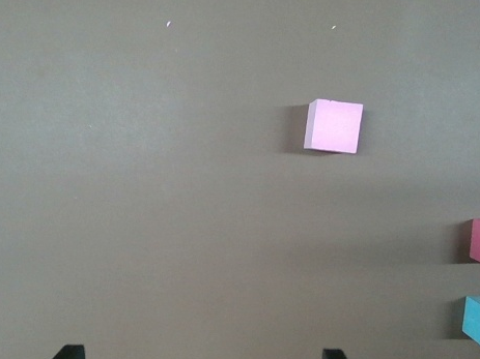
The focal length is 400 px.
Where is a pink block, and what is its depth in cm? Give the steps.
Pixel: (333, 121)
Opposite edges: (307, 123), (359, 129)
Size in the image = √((359 − 307)² + (129 − 123)²) = 52 px
Actual size ≈ 6.6 cm
Depth = focal length × actual size ÷ size in the image = 400 × 6.6 ÷ 52 = 50.8 cm
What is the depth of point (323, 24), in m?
0.549
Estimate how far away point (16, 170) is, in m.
0.591
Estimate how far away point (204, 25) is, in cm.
55.2
